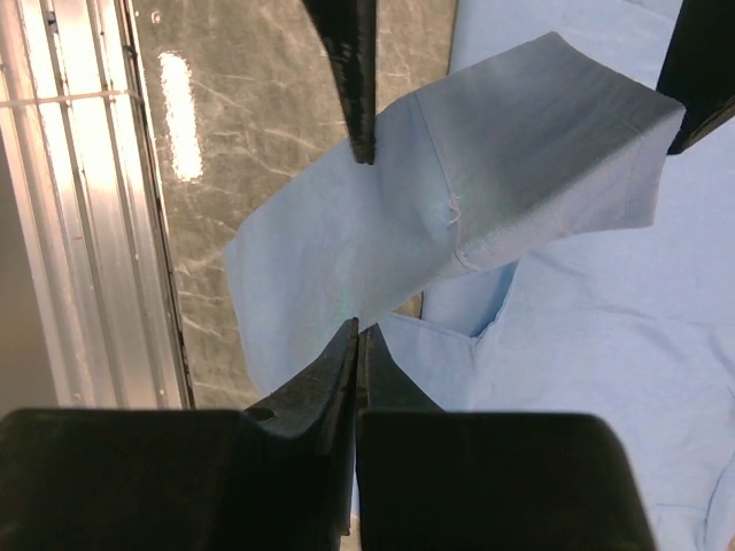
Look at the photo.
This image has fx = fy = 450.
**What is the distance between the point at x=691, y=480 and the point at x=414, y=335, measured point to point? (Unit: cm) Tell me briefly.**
The 3D distance between the point at x=691, y=480 and the point at x=414, y=335 comes to 34.6 cm.

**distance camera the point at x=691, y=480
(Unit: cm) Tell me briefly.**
The camera is separated from the point at x=691, y=480 by 46.4 cm.

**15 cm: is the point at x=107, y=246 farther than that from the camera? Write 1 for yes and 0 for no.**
1

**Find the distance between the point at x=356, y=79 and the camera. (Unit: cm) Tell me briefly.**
Seen from the camera, the point at x=356, y=79 lies at a depth of 8.5 cm.

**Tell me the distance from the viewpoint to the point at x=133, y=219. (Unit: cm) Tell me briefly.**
The estimated depth of the point at x=133, y=219 from the camera is 33.8 cm.

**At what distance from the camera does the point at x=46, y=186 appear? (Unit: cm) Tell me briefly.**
The point at x=46, y=186 sits 32.4 cm from the camera.

